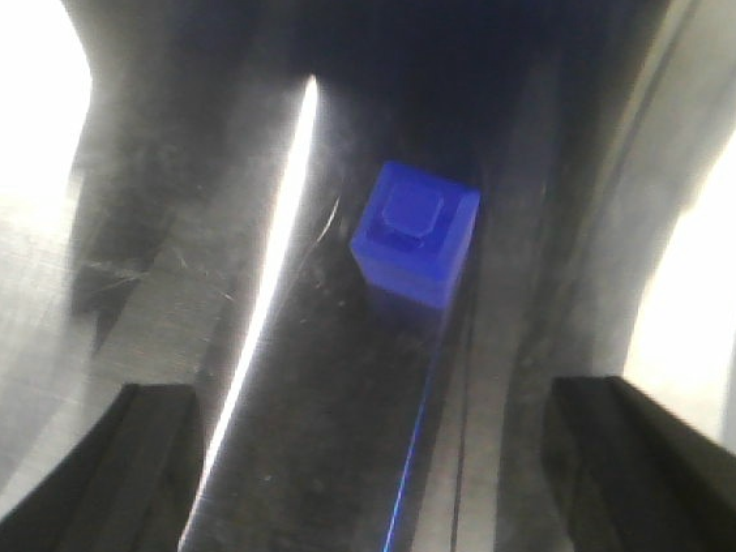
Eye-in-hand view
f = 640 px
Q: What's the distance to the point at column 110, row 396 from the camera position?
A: 34.0 cm
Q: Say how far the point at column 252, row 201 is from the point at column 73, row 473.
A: 28.4 cm
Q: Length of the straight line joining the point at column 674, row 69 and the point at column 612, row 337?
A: 16.3 cm
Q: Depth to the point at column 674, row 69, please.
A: 36.7 cm
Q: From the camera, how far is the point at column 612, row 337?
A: 33.0 cm
